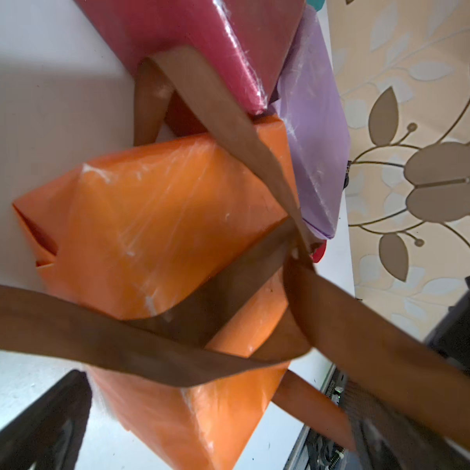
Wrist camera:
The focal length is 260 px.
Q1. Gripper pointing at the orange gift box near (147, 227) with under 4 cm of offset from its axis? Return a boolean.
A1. false

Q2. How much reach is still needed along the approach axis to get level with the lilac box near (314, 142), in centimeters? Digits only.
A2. 15.1

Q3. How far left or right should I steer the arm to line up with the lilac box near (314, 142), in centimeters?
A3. right by 7.5

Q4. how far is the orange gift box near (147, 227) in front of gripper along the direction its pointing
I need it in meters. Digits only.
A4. 0.019

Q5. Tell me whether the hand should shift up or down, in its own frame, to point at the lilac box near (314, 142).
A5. up

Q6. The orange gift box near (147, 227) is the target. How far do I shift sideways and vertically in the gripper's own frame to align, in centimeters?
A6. left by 2.4, up by 5.0

